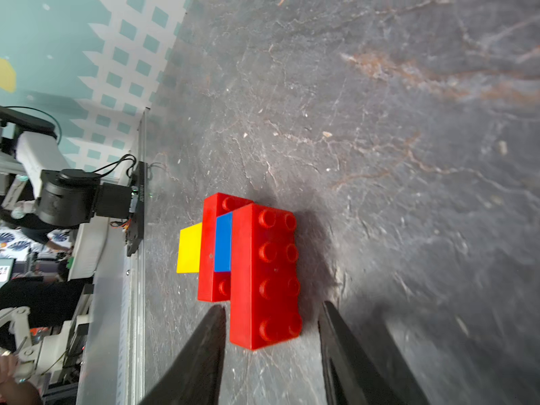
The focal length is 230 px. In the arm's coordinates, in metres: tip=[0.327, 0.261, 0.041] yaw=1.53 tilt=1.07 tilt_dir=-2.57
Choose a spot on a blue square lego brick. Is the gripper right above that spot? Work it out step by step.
Blue square lego brick: at (225, 220)
Where the gripper would land: (314, 318)
Gap right in the picture: about -0.038 m
Gap up in the picture: about 0.048 m
Picture right, in the arm's axes = (cos(yaw), sin(yaw)) = (cos(1.53), sin(1.53)) = (0.041, 0.999)
Picture up, in the arm's axes = (-sin(yaw), cos(yaw)) = (-0.999, 0.041)
Move = gap right * picture right + gap up * picture up = -0.038 * (0.041, 0.999) + 0.048 * (-0.999, 0.041) = (-0.050, -0.036) m
Goal = tip + move = (0.327, 0.261) + (-0.050, -0.036) = (0.277, 0.225) m
Distance to move = sqrt((-0.050)^2 + (-0.036)^2) = 0.062 m
Lined up (within 0.02 m)? 0.062 >= 0.02, so no
